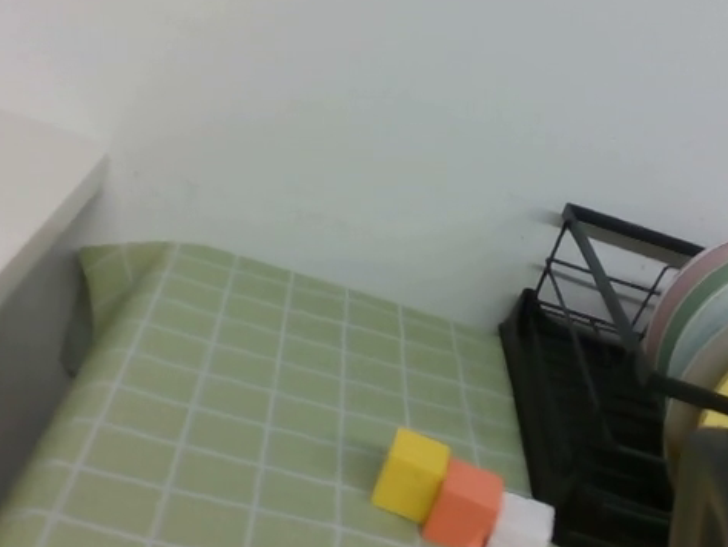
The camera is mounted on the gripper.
camera to the spot at (476, 77) distance pls
In cm, please. Round it. -> 75 centimetres
the rack located at (567, 403) further than 40 centimetres from cam -> yes
quick q: the spot at (188, 321) under 100 centimetres from the cam? -> yes
